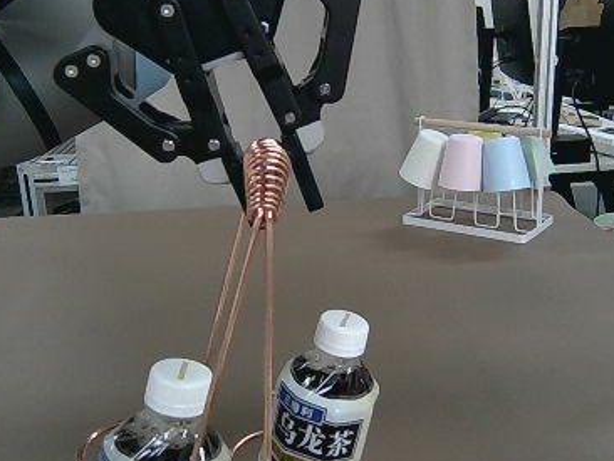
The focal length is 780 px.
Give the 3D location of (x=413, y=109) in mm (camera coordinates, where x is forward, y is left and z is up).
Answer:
(2059, -285, 323)

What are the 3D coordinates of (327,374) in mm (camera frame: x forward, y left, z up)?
(427, -12, -79)

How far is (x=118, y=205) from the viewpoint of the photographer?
2.067 m

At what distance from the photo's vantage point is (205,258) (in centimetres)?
121.5

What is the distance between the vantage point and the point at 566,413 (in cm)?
73.8

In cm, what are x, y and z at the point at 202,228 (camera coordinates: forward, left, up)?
(137.1, 18.2, 0.3)

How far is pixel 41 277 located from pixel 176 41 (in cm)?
90.6

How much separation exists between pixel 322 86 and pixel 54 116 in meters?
0.214

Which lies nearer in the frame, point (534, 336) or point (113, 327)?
point (534, 336)

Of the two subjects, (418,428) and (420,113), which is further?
(420,113)

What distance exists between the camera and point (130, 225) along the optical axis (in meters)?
1.401

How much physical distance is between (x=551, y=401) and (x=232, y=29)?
0.562 metres

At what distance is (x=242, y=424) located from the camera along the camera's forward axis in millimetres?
753

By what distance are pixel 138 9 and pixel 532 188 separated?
1076mm

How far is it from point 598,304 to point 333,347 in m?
0.662

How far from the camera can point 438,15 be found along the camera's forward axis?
1998 mm

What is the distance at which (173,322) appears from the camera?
3.250ft

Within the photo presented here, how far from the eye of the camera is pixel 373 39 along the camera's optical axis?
2.002m

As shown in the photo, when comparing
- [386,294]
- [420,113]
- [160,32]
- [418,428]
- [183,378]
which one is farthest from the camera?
[420,113]

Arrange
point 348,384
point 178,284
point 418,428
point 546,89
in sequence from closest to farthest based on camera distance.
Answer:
point 348,384 < point 418,428 < point 178,284 < point 546,89

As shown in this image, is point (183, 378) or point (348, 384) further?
point (348, 384)

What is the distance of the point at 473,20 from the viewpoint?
2013 mm

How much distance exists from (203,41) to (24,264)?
975 millimetres
